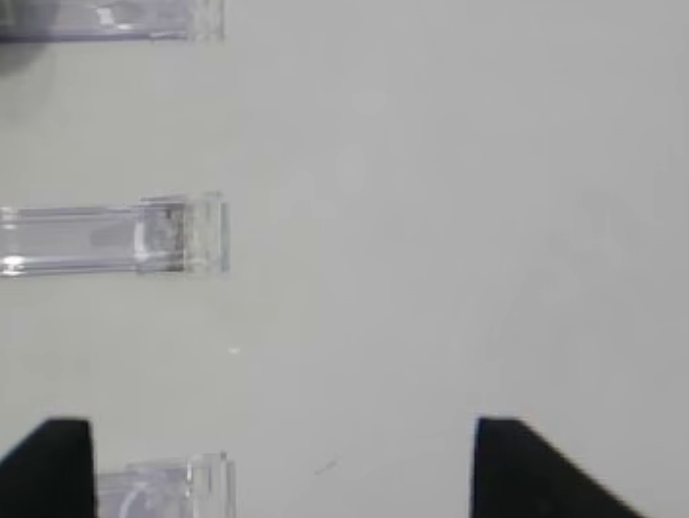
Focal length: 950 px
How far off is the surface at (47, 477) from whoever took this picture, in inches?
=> Close to 4 in.
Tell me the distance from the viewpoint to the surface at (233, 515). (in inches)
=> About 13 in from the camera.
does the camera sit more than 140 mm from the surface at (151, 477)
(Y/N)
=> Y
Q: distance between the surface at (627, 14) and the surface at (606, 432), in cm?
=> Around 25 cm, point to point.
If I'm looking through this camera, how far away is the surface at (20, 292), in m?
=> 0.38 m or so.
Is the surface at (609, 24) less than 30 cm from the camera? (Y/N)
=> N
